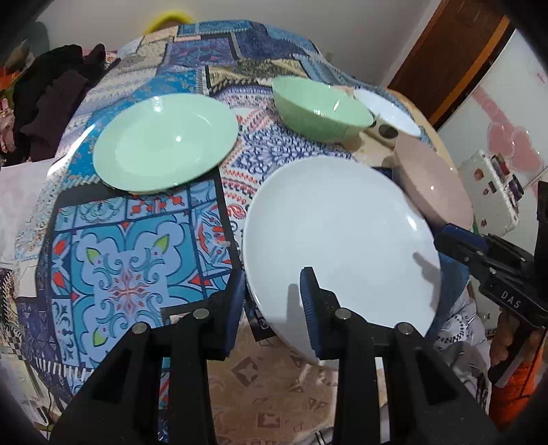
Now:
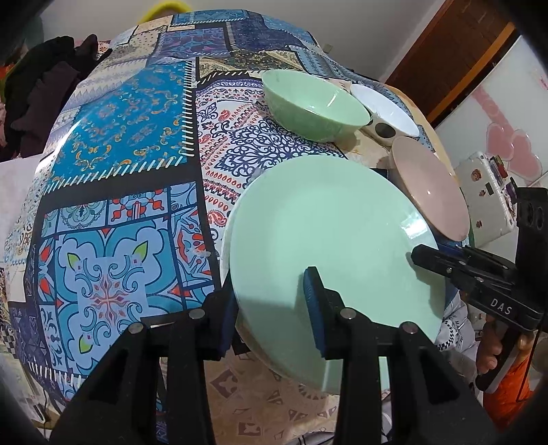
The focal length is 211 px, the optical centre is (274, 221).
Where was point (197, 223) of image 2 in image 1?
[217, 216]
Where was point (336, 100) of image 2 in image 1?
[341, 105]
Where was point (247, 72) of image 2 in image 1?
[255, 80]
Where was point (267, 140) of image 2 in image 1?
[279, 142]
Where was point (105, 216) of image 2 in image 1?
[124, 211]
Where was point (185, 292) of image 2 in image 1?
[205, 282]
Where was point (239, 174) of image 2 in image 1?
[255, 171]
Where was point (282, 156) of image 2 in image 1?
[294, 156]
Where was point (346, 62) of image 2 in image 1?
[347, 69]
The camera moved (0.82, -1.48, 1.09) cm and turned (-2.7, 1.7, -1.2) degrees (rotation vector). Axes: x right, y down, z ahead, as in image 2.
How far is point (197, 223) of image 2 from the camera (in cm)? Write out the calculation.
In image 1: (217, 216)
Lens distortion: small
Corrected for the turn = (217, 216) rotated by (2.7, -1.7, 1.2) degrees = (210, 205)
Shift in y = 205 - 223 = -18 px
Pixels from centre = 205 - 221 = -16 px
Depth = (focal length · move down - pixels from centre · move ahead) / shift = (211 · (-1.48) - (-16) · 1.09) / (-18) = (-312.28 - (-17.44)) / (-18) = -294.84 / (-18) = 16.4 cm
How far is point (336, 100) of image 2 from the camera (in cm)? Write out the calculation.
In image 1: (341, 105)
Lens distortion: too large to triangulate
Estimated depth ≈ 25.6 cm
